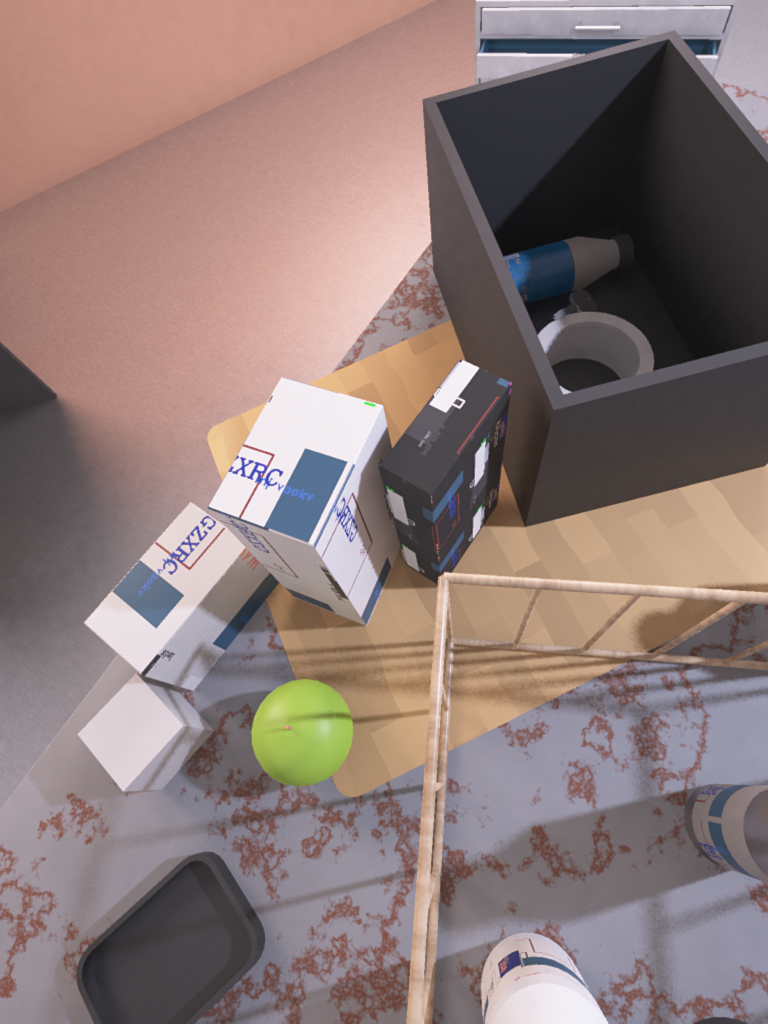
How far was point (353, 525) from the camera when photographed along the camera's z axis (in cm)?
34.7

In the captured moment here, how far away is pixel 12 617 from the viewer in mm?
1543

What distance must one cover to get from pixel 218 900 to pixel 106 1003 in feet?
0.294

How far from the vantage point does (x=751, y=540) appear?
0.448 metres

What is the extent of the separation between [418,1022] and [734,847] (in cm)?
19.5

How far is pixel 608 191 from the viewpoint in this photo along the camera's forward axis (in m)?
0.553

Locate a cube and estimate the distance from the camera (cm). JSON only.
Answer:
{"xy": [145, 734], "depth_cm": 39.4}

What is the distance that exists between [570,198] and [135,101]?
7.795 ft

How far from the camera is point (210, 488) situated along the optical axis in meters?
1.629

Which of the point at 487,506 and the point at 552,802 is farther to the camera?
the point at 487,506

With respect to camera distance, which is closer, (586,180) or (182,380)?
(586,180)

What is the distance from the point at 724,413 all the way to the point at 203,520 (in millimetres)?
360

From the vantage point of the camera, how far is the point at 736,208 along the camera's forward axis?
1.366 feet

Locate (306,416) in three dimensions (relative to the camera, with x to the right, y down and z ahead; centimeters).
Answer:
(-4.4, -5.5, 33.1)

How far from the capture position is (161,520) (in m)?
1.607

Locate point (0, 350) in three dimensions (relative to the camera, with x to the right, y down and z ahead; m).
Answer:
(-1.074, -0.452, 1.624)

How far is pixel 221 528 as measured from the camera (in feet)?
1.372

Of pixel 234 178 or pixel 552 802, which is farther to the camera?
pixel 234 178

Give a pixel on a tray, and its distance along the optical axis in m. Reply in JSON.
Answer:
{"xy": [173, 949], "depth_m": 0.384}
